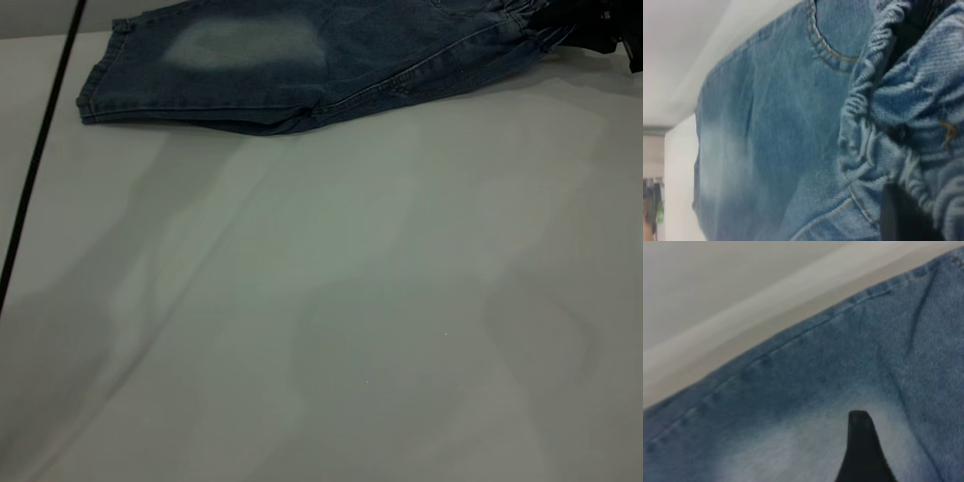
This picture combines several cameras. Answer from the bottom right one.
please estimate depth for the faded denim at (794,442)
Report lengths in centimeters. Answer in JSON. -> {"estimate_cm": 27.2}
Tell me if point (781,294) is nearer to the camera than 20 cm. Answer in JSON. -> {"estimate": false}
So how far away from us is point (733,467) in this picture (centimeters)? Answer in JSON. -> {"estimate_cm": 26.8}
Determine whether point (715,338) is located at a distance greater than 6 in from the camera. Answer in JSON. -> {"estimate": true}
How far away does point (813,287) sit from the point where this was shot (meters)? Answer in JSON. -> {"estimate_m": 0.325}
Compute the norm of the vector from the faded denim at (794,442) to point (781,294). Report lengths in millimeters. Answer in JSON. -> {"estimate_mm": 147}
